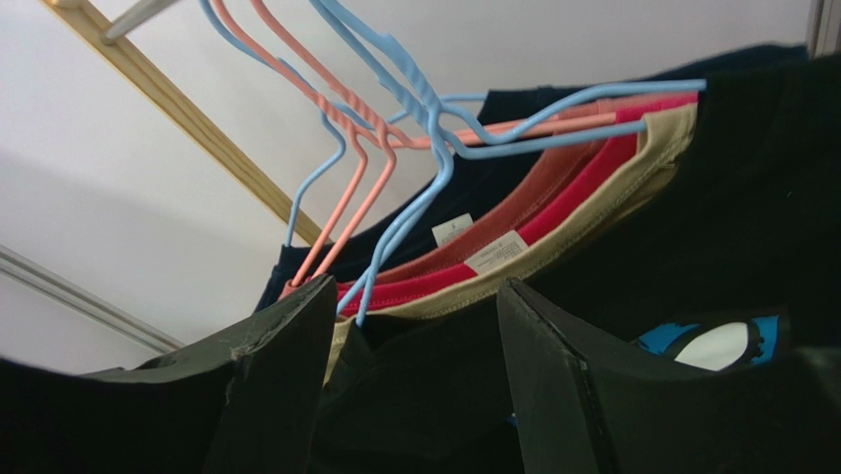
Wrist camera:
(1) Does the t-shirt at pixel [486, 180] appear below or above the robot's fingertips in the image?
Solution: Above.
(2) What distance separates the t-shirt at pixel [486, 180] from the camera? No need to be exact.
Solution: 242 mm.
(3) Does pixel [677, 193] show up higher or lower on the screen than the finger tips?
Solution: Higher.
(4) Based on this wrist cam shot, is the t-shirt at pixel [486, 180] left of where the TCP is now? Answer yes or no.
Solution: No.
